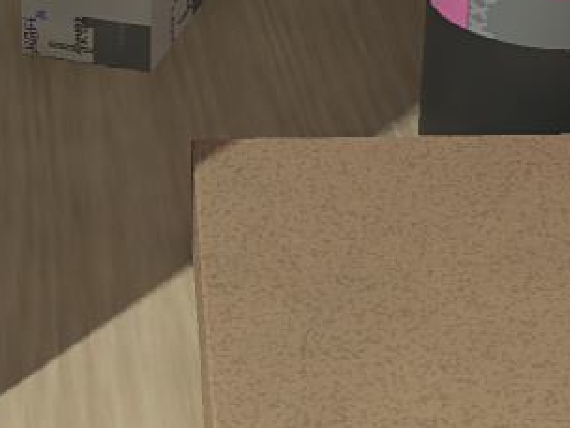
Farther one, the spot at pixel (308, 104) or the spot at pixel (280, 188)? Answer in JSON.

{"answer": "spot at pixel (308, 104)"}

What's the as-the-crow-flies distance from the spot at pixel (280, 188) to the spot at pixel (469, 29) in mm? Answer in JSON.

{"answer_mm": 70}

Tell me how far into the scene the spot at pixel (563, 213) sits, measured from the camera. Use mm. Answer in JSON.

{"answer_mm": 473}

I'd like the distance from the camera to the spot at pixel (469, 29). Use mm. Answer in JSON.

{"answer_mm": 516}

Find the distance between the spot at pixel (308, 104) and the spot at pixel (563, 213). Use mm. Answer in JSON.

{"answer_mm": 112}

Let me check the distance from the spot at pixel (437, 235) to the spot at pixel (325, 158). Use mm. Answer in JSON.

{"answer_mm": 40}

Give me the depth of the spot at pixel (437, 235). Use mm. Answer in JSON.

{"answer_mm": 463}

